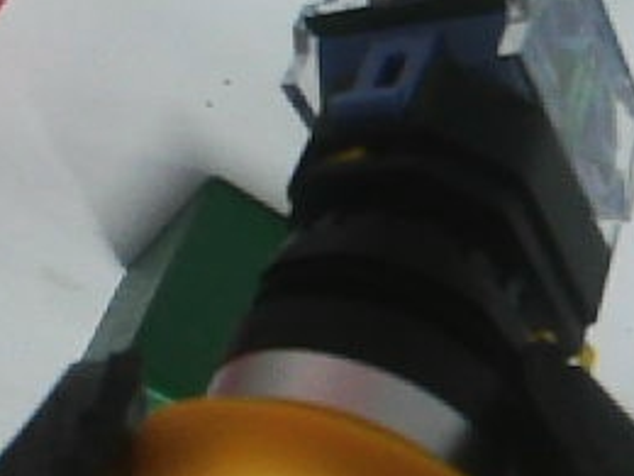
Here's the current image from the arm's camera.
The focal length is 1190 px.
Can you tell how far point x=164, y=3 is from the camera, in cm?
21 cm
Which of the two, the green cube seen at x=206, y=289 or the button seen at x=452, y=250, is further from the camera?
the green cube
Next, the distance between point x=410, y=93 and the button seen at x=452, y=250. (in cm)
2 cm
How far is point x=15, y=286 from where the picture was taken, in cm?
30 cm
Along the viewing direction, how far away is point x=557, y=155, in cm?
13 cm
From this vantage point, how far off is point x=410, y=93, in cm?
12 cm
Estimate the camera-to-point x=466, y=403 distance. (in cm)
11 cm
